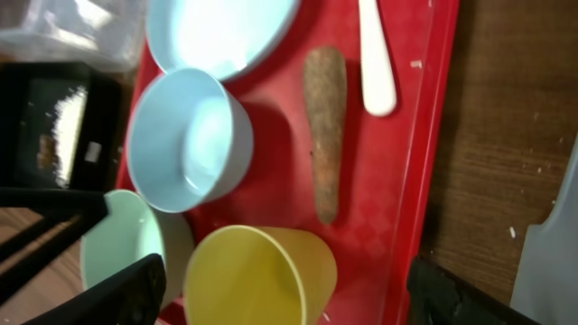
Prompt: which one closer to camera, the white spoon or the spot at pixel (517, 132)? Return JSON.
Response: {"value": "spot at pixel (517, 132)"}

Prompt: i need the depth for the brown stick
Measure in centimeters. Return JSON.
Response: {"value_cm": 20.1}

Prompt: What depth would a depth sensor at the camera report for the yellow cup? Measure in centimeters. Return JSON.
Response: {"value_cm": 20.2}

